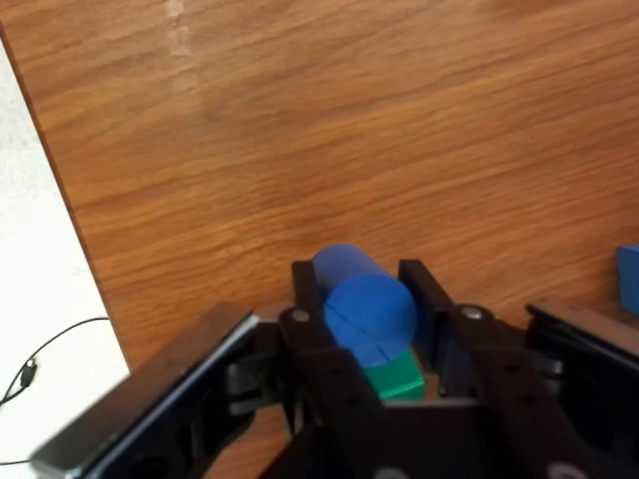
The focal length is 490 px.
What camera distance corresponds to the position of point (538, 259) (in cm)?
24.6

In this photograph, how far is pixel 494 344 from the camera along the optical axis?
11.2cm

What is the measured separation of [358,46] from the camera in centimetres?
22.4

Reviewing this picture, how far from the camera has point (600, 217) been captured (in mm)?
246

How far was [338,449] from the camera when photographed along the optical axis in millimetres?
74

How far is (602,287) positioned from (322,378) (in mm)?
208

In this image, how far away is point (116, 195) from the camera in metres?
0.224

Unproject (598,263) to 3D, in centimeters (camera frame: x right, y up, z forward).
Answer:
(13.5, -1.1, 24.9)

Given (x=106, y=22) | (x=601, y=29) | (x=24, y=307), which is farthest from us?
(x=24, y=307)

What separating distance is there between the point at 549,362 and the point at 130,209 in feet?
0.602

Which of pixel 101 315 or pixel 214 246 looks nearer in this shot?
pixel 214 246

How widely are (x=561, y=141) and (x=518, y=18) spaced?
0.059m

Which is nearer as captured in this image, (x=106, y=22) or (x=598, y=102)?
(x=106, y=22)

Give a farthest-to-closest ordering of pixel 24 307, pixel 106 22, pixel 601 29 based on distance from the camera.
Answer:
pixel 24 307, pixel 601 29, pixel 106 22

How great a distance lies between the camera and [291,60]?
0.223 meters

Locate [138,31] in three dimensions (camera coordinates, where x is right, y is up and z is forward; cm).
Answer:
(-8.1, 9.4, 21.4)

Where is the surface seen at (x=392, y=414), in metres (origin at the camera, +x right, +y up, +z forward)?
(0.013, -0.032, 0.092)

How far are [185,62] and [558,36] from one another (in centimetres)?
17.0

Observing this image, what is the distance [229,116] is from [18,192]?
922mm

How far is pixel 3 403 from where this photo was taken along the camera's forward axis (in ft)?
3.347

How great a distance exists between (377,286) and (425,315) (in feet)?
0.061

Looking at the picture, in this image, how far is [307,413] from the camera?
0.320 ft

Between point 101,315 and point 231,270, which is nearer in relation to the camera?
point 231,270
